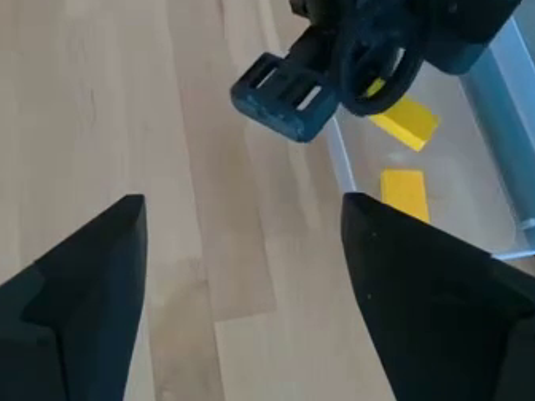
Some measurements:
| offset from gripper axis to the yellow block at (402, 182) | 14 cm to the right, then 11 cm down |
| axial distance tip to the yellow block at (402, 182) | 25 cm |
